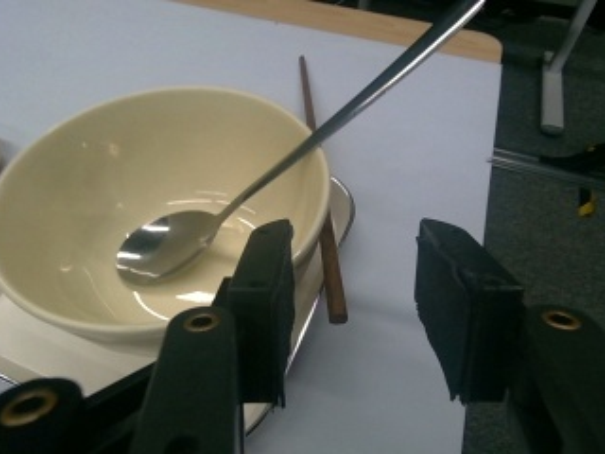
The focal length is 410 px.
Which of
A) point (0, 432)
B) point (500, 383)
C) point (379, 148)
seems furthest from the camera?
point (379, 148)

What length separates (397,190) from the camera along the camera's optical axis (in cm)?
24.6

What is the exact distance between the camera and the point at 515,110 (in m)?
1.389

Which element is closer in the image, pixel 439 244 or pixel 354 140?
pixel 439 244

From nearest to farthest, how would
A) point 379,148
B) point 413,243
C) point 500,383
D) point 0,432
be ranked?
point 0,432, point 500,383, point 413,243, point 379,148

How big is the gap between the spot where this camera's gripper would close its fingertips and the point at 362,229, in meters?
0.117

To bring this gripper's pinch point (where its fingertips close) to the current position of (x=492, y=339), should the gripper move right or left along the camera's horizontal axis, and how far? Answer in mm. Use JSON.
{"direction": "right", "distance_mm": 20}

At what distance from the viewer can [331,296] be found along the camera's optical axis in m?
0.153

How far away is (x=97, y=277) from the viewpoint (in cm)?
18.4

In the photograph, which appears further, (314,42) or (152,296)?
(314,42)

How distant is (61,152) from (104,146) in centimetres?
1.8

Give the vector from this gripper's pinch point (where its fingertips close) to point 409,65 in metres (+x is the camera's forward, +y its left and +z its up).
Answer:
(0.028, -0.024, 0.062)

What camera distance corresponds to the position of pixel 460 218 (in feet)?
0.762

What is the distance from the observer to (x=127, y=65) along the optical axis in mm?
329

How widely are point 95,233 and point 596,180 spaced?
1377mm

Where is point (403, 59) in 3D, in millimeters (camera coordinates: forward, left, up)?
(141, -35, 58)

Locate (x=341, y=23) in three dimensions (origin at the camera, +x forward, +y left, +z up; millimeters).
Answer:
(419, -40, 209)

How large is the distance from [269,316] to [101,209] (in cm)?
15.0

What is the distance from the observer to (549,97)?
137.5cm

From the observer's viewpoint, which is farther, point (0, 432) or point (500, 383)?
point (500, 383)

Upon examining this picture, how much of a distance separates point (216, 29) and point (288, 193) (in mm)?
248

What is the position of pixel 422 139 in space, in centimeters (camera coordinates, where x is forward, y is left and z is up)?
(27.7, -8.2, 6.0)

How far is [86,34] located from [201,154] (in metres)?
0.242

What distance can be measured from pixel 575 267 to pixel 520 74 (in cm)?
87.6

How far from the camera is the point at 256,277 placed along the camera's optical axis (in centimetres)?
7.6

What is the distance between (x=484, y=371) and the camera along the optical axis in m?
0.071

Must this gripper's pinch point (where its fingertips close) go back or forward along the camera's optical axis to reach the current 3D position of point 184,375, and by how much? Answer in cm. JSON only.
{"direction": "back", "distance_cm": 5.4}
